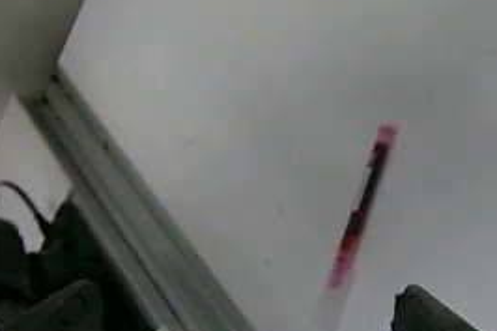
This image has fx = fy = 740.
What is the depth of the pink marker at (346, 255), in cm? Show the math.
True span: about 14.1 cm
Opposite edges: (325, 327), (386, 125)
Apparent span = sqrt((386 - 325)^2 + (327 - 125)^2) = 211 px
Depth = focal length * true span / apparent span = 740 * 14.1 / 211 = 49.5 cm
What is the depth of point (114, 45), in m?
0.731
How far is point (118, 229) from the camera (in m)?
0.691
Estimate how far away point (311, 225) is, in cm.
51.7
